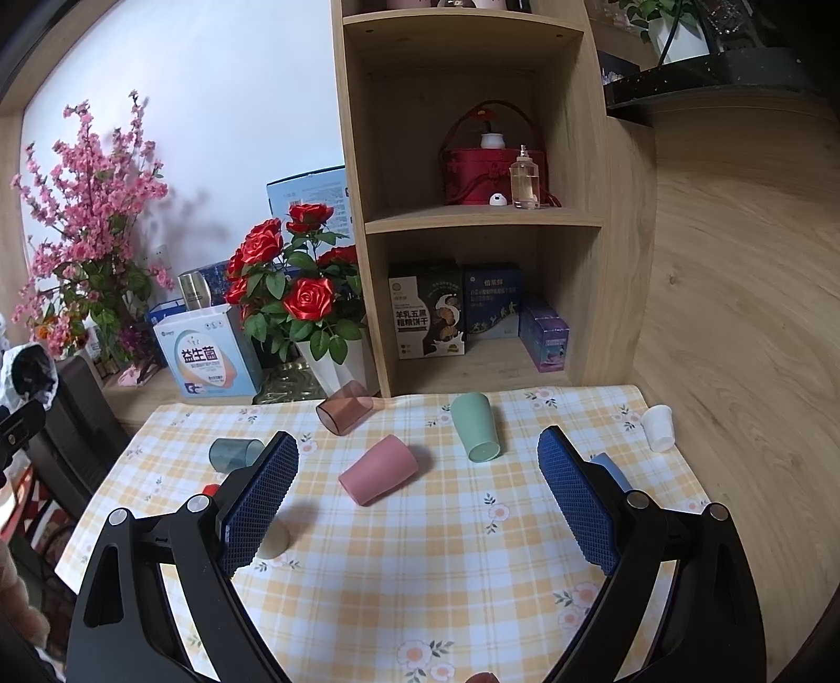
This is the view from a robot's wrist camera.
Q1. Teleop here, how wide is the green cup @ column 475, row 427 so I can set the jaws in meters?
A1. 0.064

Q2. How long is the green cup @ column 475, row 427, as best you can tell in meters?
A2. 0.119

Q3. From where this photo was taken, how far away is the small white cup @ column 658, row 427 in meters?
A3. 0.432

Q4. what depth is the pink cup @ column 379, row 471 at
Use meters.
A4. 0.436

